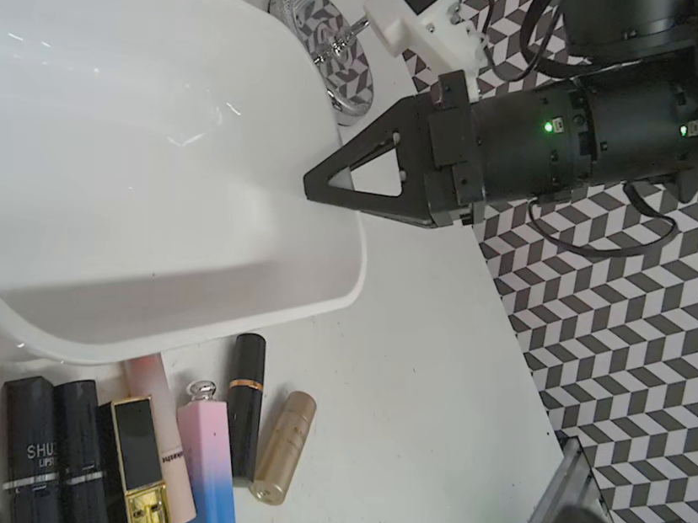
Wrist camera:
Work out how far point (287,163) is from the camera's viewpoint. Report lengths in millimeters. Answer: The depth is 366 mm.
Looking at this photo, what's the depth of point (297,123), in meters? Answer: The depth is 0.362 m.
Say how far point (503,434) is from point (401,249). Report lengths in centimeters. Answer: Straight line: 20.9 cm.
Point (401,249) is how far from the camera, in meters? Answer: Maybe 0.603 m.
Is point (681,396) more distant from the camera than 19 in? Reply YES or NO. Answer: YES.
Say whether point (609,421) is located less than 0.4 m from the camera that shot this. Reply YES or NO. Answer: NO.
